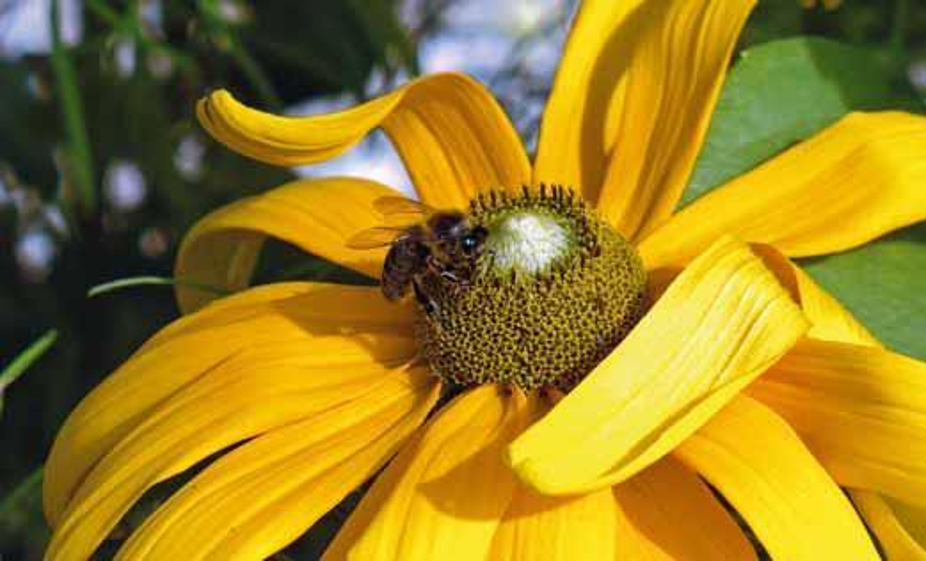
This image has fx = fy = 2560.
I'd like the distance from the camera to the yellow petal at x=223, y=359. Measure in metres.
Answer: 0.225
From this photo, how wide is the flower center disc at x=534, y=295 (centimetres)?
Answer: 2.0
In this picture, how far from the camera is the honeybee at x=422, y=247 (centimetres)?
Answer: 22.5
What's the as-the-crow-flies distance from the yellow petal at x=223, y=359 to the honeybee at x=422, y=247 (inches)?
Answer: 0.8
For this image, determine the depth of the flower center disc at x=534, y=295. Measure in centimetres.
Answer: 22.4
